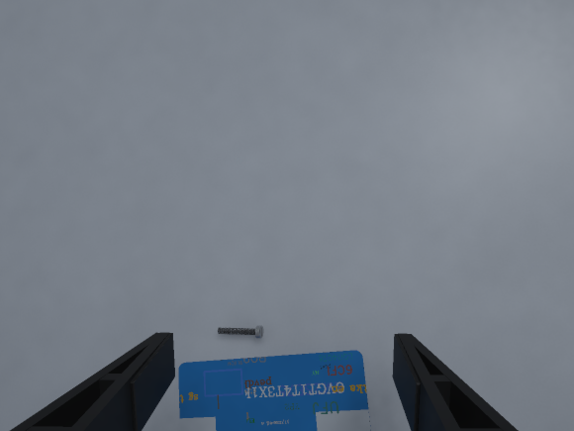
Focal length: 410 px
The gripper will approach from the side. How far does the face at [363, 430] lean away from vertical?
about 90 deg
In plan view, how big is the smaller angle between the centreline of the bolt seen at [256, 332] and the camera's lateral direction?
about 1 deg
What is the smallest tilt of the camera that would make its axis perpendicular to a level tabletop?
about 18 deg
